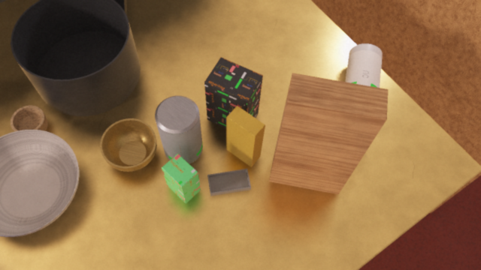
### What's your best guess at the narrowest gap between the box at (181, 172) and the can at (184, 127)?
1.2 centimeters

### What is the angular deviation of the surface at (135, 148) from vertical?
90 deg

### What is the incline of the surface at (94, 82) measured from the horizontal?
90 deg

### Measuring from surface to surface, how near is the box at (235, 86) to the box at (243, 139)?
1.1 centimeters

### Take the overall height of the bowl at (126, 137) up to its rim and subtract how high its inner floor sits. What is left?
3.9 centimeters

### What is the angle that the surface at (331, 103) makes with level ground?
0 deg

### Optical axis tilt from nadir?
27 deg

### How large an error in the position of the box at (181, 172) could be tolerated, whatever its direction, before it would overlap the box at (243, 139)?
8.2 centimeters

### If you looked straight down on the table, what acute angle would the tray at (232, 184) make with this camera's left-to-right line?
10 deg

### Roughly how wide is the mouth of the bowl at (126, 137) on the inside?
8.4 centimeters

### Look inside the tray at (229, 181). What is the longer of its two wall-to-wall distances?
6.3 centimeters

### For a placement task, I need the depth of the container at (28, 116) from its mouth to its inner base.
2.1 centimeters

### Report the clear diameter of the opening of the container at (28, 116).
4.8 centimeters

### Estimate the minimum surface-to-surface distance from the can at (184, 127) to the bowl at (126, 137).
0.8 centimeters

